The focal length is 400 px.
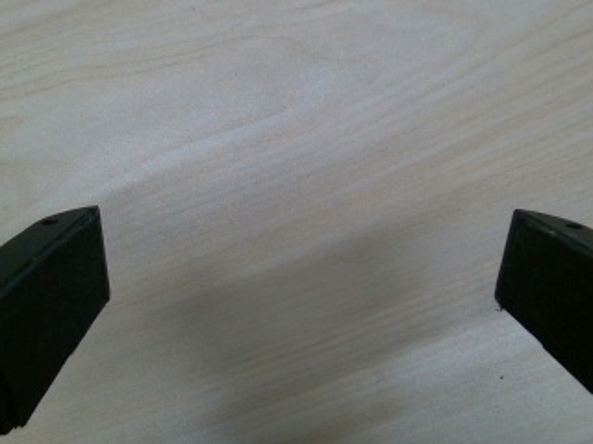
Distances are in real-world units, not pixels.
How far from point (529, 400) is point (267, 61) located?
0.13 m

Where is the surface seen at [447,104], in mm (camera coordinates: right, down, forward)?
(49, -38, 134)

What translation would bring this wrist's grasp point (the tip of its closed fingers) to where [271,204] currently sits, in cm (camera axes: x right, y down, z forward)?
(-1.2, -0.8, 1.7)

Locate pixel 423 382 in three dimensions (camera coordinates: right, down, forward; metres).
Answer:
(0.038, 0.049, 0.124)

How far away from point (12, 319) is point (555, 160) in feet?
0.49

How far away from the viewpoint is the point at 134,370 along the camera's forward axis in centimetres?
12.2

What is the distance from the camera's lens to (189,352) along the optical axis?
123mm

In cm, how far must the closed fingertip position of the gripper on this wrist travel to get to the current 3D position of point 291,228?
1.7

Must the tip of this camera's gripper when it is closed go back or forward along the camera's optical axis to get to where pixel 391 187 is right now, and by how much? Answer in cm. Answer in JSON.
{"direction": "forward", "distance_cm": 1.9}

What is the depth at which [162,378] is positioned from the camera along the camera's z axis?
12.2cm

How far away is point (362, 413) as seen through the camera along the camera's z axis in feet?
0.40

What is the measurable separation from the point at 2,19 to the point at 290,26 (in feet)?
0.33

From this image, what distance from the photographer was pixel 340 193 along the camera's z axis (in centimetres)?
13.0

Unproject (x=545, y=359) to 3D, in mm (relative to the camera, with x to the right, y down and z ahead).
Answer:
(76, 42, 126)

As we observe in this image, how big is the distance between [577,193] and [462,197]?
0.119 ft

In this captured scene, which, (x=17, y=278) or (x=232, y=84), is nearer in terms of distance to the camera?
(x=17, y=278)

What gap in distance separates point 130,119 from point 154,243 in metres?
0.04

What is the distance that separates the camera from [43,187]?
12.7 centimetres

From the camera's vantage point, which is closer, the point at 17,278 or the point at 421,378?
the point at 17,278

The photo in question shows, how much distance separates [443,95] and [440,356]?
0.08 meters

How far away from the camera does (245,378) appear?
12.2cm

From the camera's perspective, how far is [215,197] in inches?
5.05

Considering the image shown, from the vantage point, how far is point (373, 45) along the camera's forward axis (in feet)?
0.44

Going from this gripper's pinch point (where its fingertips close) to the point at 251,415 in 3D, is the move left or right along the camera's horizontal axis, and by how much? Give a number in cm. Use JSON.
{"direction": "left", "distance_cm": 1.8}
